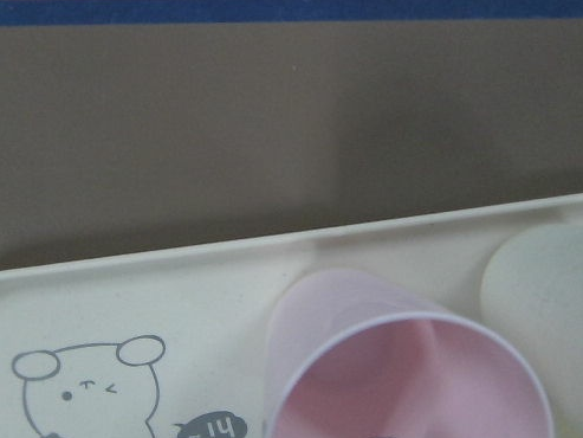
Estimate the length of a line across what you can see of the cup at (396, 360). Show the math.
True span ≈ 8.8 cm
Edge pixels: (267, 360), (524, 360)
Span in the image = 524 - 267 = 257 px
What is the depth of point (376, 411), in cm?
21.7
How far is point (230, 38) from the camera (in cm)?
21.3
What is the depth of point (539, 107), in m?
0.224
